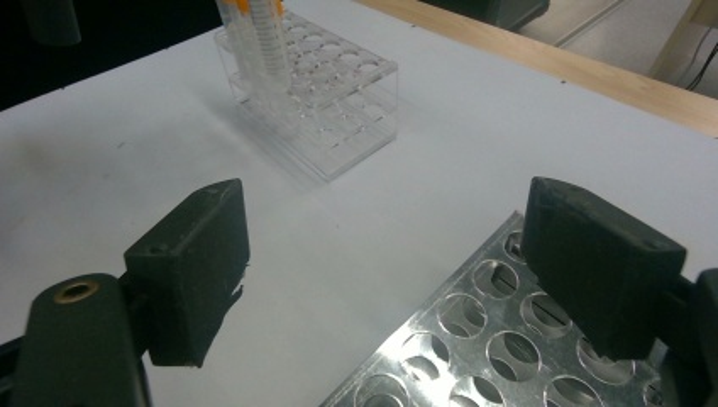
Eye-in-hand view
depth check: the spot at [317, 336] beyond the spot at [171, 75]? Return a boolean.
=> False
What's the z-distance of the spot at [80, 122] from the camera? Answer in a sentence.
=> The z-distance from the camera to the spot at [80, 122] is 375 mm.
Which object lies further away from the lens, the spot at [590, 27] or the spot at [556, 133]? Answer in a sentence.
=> Between the spot at [590, 27] and the spot at [556, 133], the more distant from the lens is the spot at [590, 27].
